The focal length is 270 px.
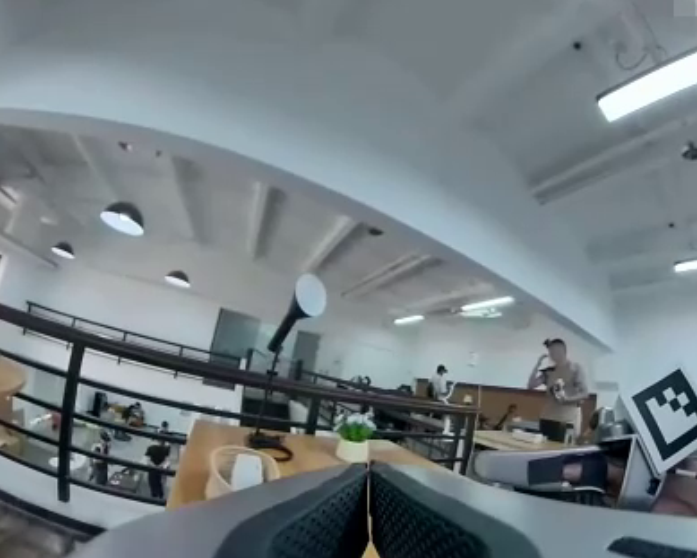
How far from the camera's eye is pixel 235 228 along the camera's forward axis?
5.615 metres

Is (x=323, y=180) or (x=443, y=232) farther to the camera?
(x=443, y=232)

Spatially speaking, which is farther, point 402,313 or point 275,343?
point 402,313

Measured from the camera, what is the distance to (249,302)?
634.3 centimetres

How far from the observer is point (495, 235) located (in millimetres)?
2360

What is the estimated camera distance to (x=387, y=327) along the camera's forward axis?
6874mm

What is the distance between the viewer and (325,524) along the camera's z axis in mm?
63

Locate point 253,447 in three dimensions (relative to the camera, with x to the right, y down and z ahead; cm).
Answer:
(-34.8, 58.7, 82.0)

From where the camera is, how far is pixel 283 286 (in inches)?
264.97

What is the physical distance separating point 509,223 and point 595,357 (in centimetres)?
368.2

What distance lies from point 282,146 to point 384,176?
744mm

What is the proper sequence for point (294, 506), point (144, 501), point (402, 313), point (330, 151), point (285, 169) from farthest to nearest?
point (402, 313) → point (330, 151) → point (285, 169) → point (144, 501) → point (294, 506)

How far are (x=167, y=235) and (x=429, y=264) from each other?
18.789ft

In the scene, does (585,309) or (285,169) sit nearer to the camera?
(285,169)

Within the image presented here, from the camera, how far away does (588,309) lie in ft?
9.693

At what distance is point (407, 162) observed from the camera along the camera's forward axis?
2.143 metres

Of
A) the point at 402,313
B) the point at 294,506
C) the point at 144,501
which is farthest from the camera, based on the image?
the point at 402,313

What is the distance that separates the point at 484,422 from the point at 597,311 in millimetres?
3055

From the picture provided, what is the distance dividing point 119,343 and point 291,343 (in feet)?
18.770

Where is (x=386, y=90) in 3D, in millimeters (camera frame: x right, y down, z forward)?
(318, -1716, 2280)

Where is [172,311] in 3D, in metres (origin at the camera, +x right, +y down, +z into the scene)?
(-3.893, 0.593, 5.445)

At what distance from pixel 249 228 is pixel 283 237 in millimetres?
721

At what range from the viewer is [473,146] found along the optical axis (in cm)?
258.7
